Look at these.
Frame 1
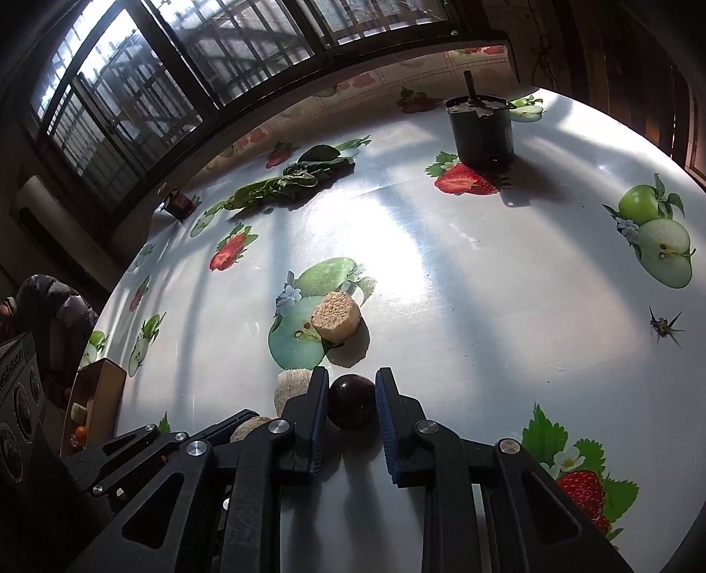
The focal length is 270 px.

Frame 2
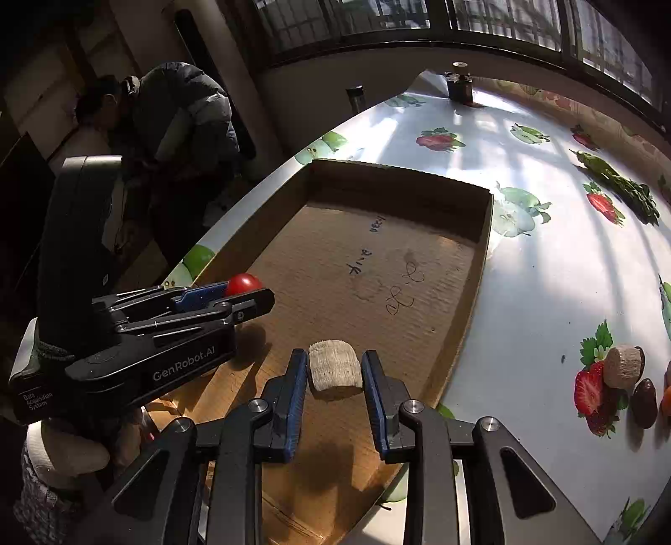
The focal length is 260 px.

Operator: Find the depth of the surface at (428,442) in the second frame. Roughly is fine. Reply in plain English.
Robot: Looking through the camera, the surface at (428,442) in the second frame is about 2 inches away.
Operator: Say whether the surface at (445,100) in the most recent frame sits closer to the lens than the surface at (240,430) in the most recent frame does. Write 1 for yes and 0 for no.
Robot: 0
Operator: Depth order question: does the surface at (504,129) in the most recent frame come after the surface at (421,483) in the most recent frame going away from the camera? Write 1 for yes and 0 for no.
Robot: 1
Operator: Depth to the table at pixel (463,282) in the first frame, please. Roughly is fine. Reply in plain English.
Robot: The table at pixel (463,282) in the first frame has a depth from the camera of 6 inches.
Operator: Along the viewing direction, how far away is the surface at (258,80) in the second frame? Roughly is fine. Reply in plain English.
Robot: In camera coordinates, the surface at (258,80) in the second frame has a depth of 54 inches.
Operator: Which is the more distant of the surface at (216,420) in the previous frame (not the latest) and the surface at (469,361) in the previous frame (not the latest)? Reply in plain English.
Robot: Depth comparison of the surface at (216,420) in the previous frame (not the latest) and the surface at (469,361) in the previous frame (not the latest): the farther is the surface at (216,420) in the previous frame (not the latest).
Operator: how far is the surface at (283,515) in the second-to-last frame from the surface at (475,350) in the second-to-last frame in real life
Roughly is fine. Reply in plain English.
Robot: The distance from the surface at (475,350) in the second-to-last frame to the surface at (283,515) in the second-to-last frame is 5 inches.
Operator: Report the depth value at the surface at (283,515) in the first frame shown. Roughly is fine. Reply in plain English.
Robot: The distance between the lens and the surface at (283,515) in the first frame shown is 4 inches.
